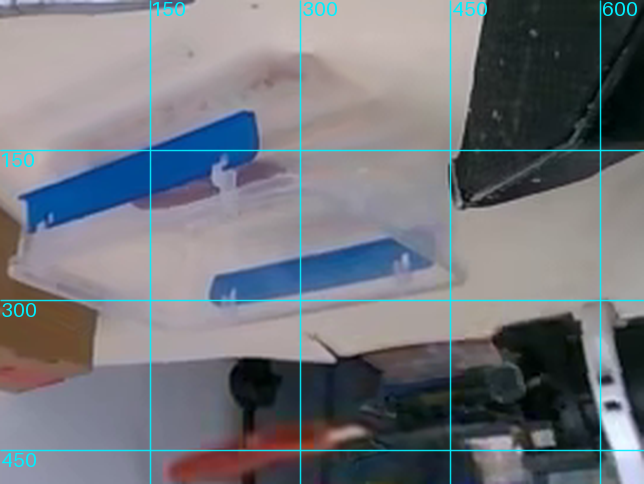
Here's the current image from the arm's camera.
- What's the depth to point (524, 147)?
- About 3.3 inches.
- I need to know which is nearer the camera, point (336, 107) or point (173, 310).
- It's point (336, 107).
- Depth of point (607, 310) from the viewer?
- 14.8 inches, roughly.
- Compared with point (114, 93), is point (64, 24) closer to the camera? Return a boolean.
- True
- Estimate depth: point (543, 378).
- Depth: 14.8 inches.
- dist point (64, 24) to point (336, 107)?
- About 5.1 inches apart.
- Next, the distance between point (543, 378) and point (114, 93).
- About 8.7 inches apart.
